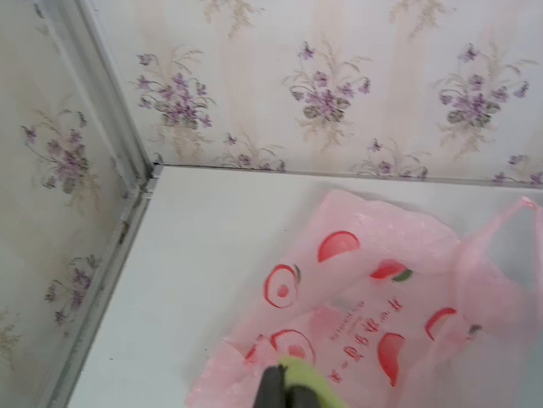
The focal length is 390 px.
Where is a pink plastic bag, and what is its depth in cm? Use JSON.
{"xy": [385, 298], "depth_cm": 49.2}
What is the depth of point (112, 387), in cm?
44.2
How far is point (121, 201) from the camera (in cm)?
65.4
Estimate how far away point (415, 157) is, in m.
0.607
